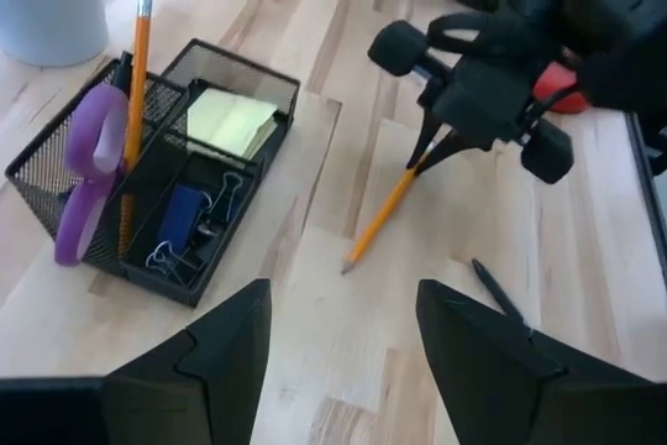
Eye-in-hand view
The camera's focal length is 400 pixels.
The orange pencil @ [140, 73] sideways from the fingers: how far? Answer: Maybe 11.3 centimetres left.
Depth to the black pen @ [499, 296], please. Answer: 34.0 centimetres, roughly.
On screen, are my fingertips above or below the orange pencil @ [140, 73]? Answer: In the picture, the fingertips are below the orange pencil @ [140, 73].
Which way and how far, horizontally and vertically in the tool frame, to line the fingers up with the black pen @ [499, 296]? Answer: Move 15.1 centimetres right and 11.6 centimetres down.
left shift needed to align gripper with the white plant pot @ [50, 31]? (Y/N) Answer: Y
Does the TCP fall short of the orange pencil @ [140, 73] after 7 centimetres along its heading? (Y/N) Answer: Y
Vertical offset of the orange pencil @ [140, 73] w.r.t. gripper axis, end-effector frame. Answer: Nudge it 6.1 centimetres up.
